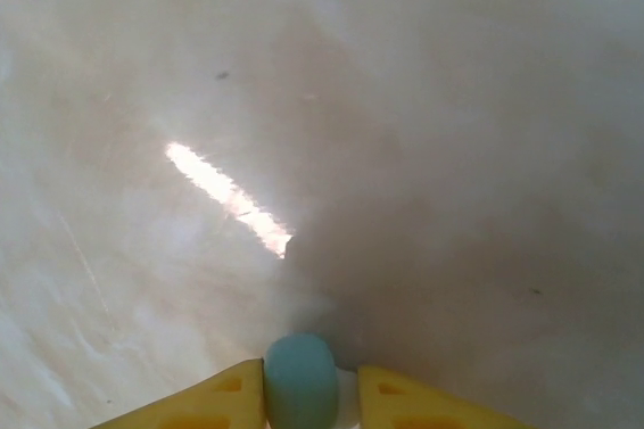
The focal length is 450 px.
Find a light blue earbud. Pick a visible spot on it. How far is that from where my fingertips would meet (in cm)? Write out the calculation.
Where the fingertips would meet: pixel (315, 387), depth ≈ 9.3 cm
Light blue earbud: pixel (299, 386), depth ≈ 8.2 cm
Forward = object depth - fingertip depth = 8.2 - 9.3 = -1.1 cm
Right of the fingertips ≈ -0.3 cm
Down from the fingertips ≈ -0.5 cm
Total distance = sqrt(forward^2 + right^2 + down^2) = sqrt((-1.1)^2 + (-0.3)^2 + (-0.5)^2) = 1.2 cm
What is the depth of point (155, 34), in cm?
8.7
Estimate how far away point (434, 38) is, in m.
0.071
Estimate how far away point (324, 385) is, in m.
0.083
